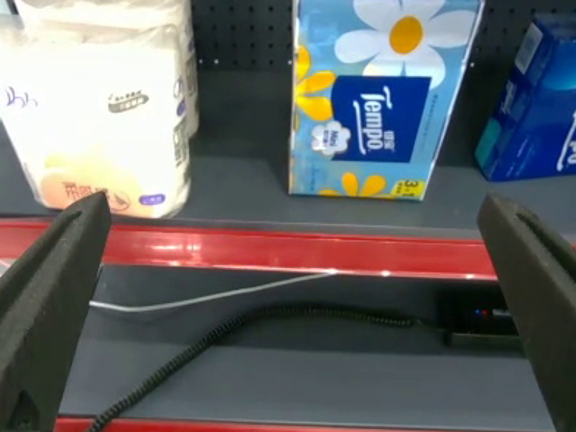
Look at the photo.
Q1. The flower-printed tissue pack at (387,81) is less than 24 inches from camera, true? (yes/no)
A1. Yes.

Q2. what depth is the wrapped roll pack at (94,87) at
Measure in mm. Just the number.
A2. 371

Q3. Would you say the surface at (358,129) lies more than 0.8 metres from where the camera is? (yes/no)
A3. No.

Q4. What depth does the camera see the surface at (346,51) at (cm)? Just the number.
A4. 37.8

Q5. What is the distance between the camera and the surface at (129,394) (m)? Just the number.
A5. 0.735

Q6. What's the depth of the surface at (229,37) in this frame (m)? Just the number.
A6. 0.617

